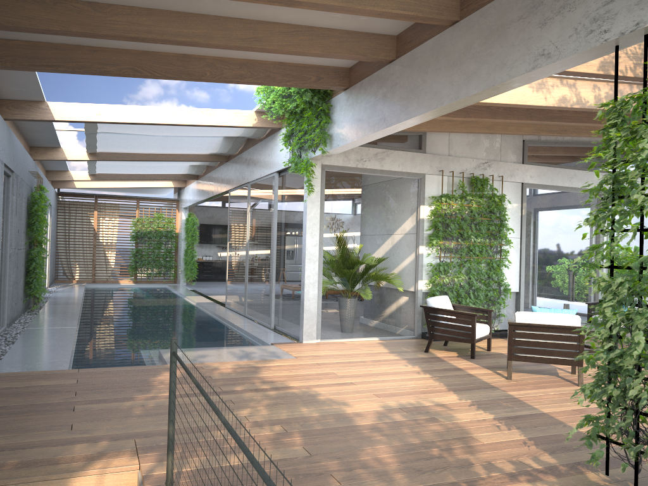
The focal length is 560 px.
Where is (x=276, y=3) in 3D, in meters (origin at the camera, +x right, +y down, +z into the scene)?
(-0.37, -1.87, 4.38)

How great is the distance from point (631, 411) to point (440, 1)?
3529 mm

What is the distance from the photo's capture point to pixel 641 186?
10.4 feet

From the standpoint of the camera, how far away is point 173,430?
271 centimetres

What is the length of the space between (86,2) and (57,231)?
16676 mm

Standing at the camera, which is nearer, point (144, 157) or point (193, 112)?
point (193, 112)

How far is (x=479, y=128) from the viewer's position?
8.83 metres

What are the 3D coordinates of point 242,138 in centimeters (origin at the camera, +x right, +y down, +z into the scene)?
(-170, -216, 1164)

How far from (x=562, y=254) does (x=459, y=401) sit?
5986 millimetres

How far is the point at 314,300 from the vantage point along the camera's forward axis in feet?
27.2

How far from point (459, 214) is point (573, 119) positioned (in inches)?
85.7

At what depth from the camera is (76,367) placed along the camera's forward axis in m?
6.57

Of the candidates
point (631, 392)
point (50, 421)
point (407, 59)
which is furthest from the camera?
point (407, 59)

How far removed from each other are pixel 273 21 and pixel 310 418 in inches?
146

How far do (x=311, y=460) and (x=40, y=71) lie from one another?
15.8 ft

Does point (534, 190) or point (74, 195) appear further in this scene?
point (74, 195)

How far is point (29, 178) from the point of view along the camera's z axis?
35.9 feet

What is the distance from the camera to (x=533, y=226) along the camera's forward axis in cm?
994

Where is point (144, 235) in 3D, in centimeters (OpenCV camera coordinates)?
(-641, -26, 2006)

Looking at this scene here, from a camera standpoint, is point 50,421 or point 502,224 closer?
point 50,421

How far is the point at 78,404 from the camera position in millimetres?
4791

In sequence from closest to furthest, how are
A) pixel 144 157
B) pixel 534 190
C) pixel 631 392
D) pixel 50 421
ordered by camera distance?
1. pixel 631 392
2. pixel 50 421
3. pixel 534 190
4. pixel 144 157

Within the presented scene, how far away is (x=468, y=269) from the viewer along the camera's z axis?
30.3 feet
